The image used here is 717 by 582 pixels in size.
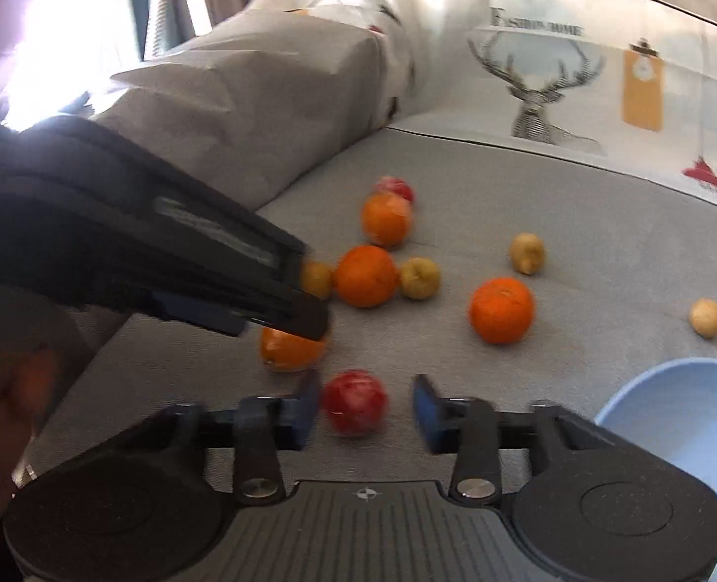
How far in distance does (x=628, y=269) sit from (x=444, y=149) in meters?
0.24

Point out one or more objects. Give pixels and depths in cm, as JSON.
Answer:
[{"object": "red fruit", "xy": [355, 402], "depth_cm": 15.1}]

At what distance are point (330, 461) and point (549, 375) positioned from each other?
126mm

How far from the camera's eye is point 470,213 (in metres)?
0.30

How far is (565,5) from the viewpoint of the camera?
0.33 m

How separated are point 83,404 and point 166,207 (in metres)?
0.21

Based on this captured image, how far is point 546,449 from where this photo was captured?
0.213 ft

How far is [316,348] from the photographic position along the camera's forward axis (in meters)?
0.20

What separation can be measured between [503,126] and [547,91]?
9.2cm

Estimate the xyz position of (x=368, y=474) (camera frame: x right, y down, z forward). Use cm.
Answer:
(0.4, 8.6, 16.0)

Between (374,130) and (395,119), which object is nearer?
(374,130)

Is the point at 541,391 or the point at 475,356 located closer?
the point at 541,391

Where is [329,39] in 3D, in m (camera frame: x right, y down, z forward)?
(-0.031, -0.260, 0.319)

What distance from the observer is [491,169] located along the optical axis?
0.35m

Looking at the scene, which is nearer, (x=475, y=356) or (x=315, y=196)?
(x=475, y=356)

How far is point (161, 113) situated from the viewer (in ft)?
0.66

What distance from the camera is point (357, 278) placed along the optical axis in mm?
222

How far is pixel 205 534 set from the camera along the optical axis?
0.04 metres
